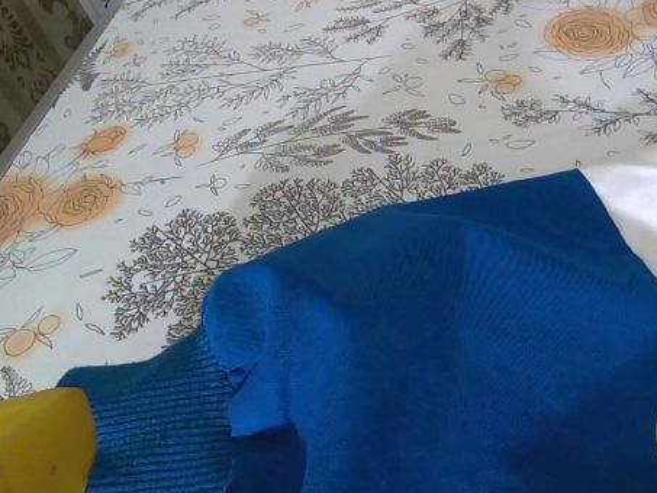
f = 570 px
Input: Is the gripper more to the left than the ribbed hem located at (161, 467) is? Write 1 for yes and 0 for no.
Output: 0
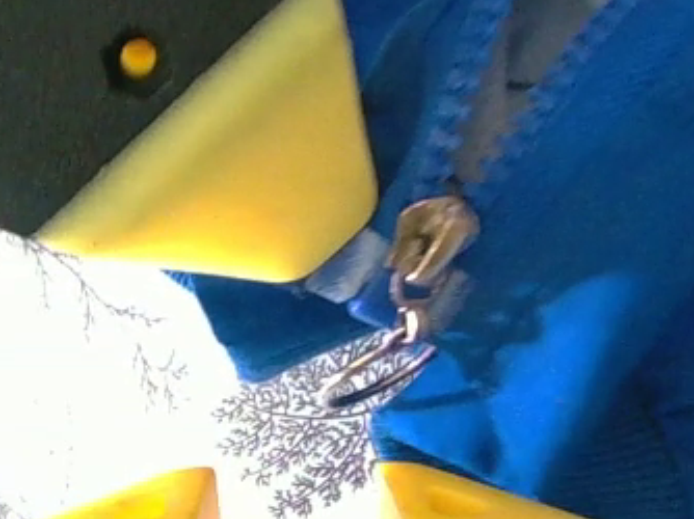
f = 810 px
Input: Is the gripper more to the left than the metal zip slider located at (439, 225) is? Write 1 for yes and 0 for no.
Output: 1
